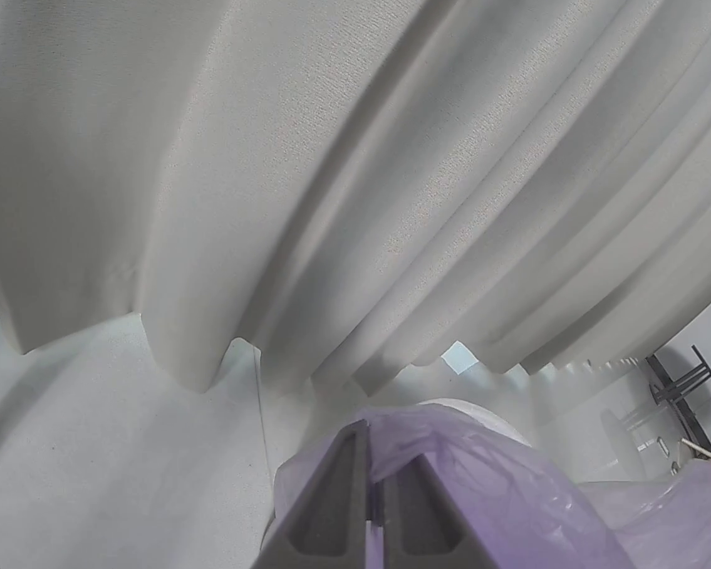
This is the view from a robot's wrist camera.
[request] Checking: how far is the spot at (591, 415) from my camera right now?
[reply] I'd say 35.6 in.
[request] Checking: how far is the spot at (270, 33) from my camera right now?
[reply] I'd say 6.3 in.
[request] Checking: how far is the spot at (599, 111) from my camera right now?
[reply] I'd say 8.7 in.
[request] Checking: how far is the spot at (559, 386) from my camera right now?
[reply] I'd say 34.9 in.
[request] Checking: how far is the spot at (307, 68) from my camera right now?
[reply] I'd say 6.4 in.
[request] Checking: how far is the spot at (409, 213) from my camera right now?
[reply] I'd say 10.1 in.
